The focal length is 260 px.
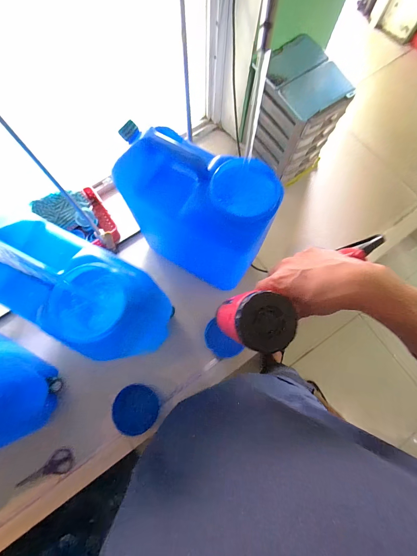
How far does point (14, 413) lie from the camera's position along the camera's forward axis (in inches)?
21.80

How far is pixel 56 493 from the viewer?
638 millimetres

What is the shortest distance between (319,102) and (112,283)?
0.659 metres

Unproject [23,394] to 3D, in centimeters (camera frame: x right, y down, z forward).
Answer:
(-41.0, 25.9, 56.8)

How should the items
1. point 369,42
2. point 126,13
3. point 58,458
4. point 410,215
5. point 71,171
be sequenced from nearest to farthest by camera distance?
point 126,13
point 58,458
point 71,171
point 410,215
point 369,42

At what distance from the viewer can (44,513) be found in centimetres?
62.3

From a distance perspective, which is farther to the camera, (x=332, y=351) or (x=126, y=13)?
(x=332, y=351)

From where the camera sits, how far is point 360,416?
1.225m

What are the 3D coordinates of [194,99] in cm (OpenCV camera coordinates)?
(-4.8, -59.5, 85.7)

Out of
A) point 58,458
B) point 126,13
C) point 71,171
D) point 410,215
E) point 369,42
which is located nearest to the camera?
point 126,13

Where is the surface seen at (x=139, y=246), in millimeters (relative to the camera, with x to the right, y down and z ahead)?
(-223, -101, 835)

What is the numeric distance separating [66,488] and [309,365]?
47.89 inches

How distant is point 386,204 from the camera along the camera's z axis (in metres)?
0.888

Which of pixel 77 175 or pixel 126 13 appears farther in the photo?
pixel 77 175

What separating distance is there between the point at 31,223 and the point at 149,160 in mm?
236

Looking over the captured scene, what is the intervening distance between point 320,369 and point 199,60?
1.444m

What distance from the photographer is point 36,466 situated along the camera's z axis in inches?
26.15

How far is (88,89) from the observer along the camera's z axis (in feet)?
2.186

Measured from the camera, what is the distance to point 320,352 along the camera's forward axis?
138.5 centimetres

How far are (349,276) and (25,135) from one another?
0.789 meters

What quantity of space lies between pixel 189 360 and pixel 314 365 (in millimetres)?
946

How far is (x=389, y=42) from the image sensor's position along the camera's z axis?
1.097 metres

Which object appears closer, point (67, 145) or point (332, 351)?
point (67, 145)
